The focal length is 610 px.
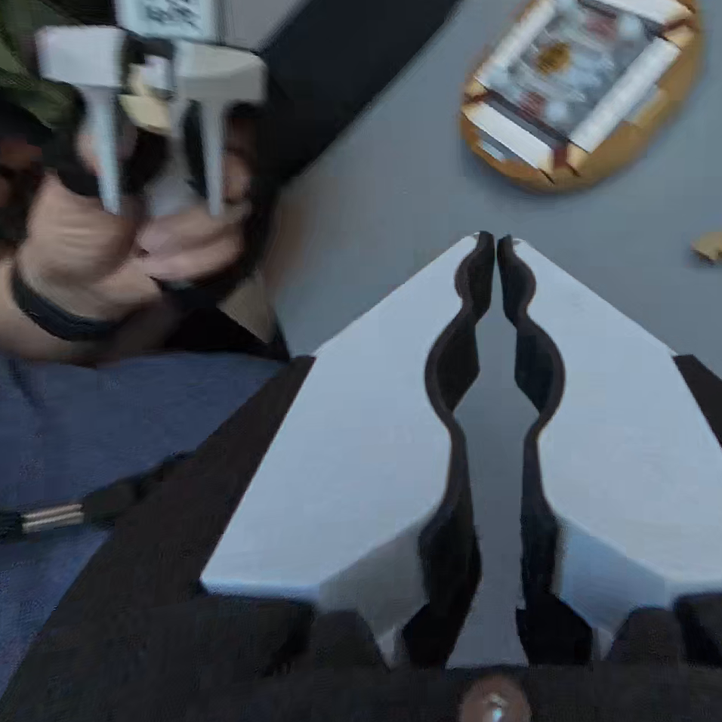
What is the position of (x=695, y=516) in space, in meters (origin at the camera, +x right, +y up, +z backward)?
(0.039, -0.018, -0.066)

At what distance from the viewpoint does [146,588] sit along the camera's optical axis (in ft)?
0.24

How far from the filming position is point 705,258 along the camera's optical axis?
6.73 inches

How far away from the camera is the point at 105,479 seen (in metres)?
0.27

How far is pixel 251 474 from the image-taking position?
84 mm

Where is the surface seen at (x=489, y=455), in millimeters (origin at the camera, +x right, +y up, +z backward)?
(48, -32, -214)

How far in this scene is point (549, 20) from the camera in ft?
0.76

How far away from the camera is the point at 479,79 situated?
0.826ft

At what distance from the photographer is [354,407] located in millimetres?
90

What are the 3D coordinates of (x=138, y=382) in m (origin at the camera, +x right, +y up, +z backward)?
(-0.095, -0.006, -0.320)

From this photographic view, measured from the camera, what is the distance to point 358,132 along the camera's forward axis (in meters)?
0.34

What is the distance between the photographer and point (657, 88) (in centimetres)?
18.5
